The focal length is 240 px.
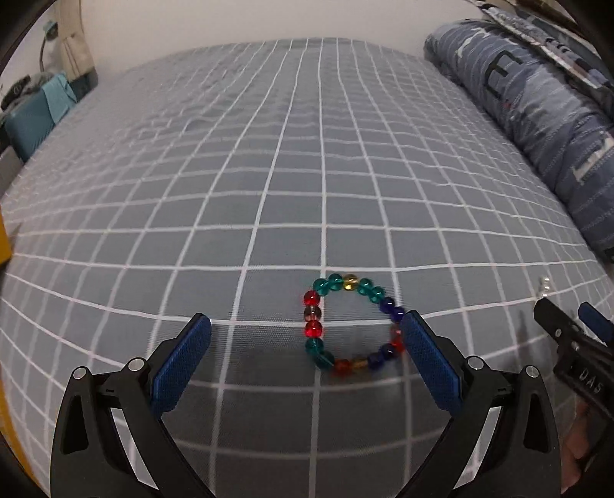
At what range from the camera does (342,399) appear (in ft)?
0.338

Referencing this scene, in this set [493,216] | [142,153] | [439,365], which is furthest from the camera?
[142,153]

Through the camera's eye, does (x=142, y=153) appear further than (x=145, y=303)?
Yes

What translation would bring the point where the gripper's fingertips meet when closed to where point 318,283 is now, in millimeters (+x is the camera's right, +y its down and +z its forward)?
(8, -15, 11)

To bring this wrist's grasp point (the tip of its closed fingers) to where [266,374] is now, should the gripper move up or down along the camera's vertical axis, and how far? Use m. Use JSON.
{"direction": "down", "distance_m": 0.030}

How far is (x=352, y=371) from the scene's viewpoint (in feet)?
0.366

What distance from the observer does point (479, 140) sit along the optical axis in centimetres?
32.0

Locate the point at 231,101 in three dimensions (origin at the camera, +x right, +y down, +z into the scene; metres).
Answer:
(-0.128, -0.263, 0.338)

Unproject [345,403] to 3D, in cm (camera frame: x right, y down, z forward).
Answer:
(2.1, 7.8, 10.1)

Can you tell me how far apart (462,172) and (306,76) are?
1.318 feet

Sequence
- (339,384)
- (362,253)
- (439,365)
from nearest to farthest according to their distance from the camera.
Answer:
(439,365)
(339,384)
(362,253)

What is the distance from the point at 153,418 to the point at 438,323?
0.501 feet

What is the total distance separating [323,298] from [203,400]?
0.092 meters

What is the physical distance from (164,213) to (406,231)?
205mm

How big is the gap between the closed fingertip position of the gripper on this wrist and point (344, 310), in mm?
24

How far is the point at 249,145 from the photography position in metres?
0.247

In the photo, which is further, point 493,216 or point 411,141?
point 411,141

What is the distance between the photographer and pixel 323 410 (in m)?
0.099

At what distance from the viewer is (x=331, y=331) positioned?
0.126 m

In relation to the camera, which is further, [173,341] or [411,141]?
[411,141]

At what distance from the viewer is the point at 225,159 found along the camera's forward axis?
0.228 metres

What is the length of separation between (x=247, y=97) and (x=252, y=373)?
1.379 feet

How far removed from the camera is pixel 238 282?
143 millimetres

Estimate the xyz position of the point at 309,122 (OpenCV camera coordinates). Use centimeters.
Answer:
(0.7, -17.8, 29.1)

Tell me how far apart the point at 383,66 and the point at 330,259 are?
2.116 ft

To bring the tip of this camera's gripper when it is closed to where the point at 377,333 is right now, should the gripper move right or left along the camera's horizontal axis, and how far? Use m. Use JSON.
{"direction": "right", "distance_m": 0.042}

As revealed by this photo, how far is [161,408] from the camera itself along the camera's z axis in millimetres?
53
